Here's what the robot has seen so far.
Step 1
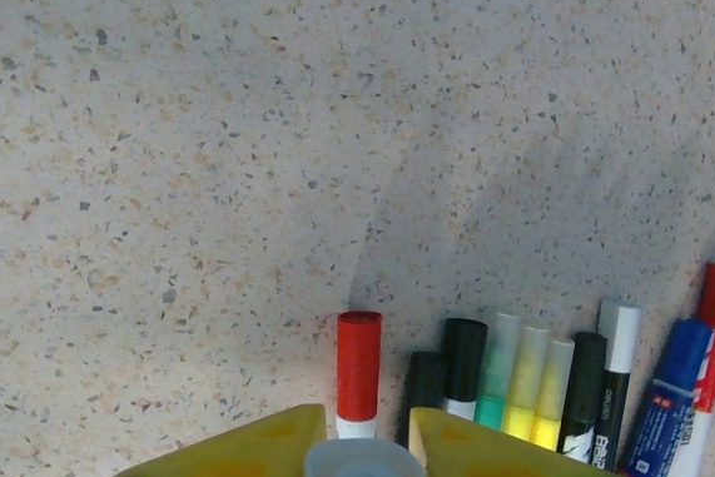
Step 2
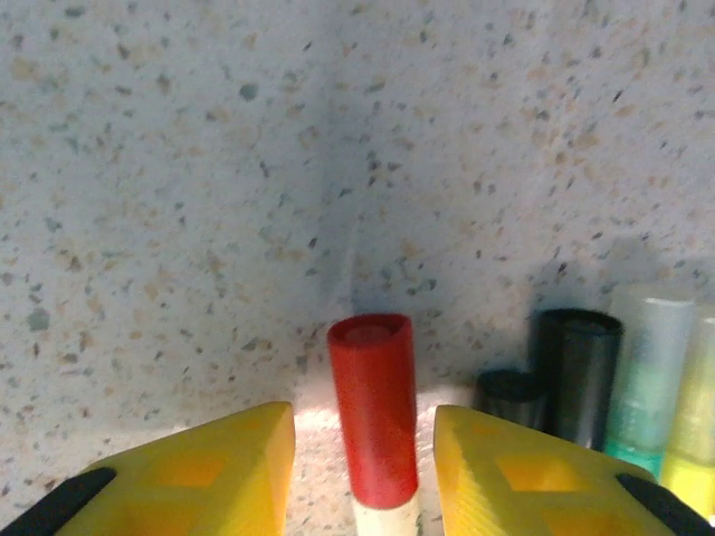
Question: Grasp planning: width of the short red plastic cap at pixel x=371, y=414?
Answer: 15 mm

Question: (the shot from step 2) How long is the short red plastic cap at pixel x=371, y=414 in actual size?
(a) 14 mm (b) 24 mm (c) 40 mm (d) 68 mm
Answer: (c) 40 mm

